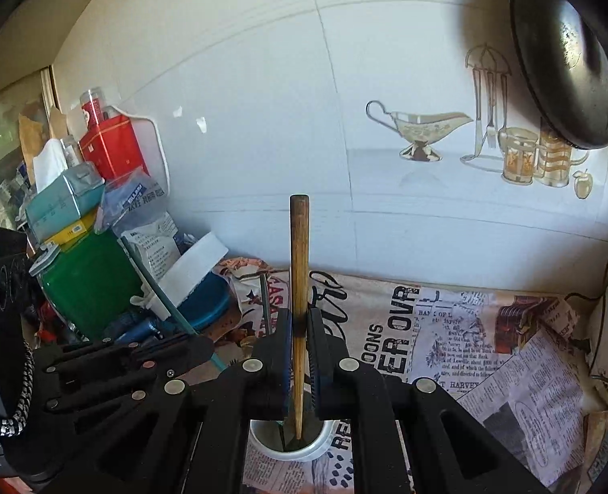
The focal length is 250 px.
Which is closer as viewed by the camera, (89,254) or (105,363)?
(105,363)

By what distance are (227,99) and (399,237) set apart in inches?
13.08

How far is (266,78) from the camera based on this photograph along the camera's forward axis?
0.912 feet

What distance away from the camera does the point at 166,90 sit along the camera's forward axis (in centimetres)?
32.4

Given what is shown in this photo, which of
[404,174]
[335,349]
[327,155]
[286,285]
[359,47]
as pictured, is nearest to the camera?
[335,349]

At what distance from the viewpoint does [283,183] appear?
374mm

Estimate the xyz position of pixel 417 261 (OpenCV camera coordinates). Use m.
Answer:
(0.181, 0.022, 0.370)

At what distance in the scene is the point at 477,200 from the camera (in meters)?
0.276

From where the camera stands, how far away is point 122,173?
15.40 inches

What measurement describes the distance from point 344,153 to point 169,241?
0.325 m

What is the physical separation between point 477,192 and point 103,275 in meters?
0.629

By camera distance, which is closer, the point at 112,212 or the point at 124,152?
the point at 112,212

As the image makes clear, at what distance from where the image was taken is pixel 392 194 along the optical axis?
324 millimetres

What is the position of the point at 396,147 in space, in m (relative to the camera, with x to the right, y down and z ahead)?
(0.118, -0.127, 0.282)

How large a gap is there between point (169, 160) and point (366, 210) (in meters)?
0.380

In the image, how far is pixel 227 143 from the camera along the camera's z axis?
14.24 inches

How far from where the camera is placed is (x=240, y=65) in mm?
273

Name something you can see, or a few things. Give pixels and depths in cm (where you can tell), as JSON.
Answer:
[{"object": "dark wok", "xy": [571, 66]}, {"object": "newspaper-print cloth", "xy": [442, 344], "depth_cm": 32.9}, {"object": "green box", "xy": [87, 279], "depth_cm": 32.6}, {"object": "green chopstick", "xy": [160, 295]}, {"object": "printed gravy-boat decal", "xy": [419, 127], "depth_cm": 25.5}, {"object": "red tin", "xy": [110, 146], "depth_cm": 35.5}]
